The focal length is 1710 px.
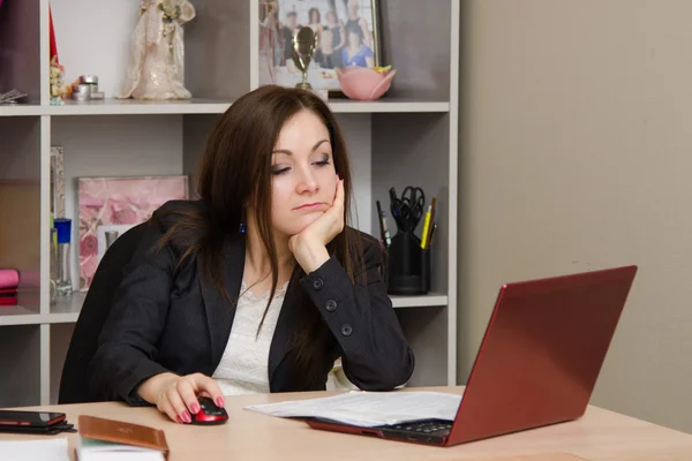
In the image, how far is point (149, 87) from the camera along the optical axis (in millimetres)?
4279

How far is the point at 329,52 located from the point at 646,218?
4.94 feet

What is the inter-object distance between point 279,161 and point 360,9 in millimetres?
1851

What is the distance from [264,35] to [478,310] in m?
0.92

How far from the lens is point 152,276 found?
2.81 meters

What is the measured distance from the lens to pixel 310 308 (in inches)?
113

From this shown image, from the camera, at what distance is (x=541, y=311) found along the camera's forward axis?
207cm

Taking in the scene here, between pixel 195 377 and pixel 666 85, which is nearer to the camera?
pixel 195 377

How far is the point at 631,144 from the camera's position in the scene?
3.36 m

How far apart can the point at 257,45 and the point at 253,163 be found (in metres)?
1.23

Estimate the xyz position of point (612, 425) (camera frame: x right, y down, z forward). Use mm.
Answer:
(365, 267, 2335)

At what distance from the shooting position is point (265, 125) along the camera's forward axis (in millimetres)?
2840

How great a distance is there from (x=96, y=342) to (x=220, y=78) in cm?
153

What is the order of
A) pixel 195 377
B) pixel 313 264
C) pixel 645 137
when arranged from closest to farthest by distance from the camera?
pixel 195 377
pixel 313 264
pixel 645 137

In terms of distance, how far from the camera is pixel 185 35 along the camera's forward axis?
4584 millimetres

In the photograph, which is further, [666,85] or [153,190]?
[153,190]

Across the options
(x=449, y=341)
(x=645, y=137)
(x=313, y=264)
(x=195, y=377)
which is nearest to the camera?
(x=195, y=377)

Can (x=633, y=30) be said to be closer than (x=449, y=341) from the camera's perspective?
Yes

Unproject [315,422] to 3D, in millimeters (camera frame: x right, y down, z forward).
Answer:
(-40, 251, 2231)

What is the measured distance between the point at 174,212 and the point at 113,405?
0.63 meters

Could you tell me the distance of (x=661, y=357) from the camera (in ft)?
10.7

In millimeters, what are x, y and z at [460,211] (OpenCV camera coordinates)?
(297, -49, 4419)

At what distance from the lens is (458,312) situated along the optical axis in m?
4.47
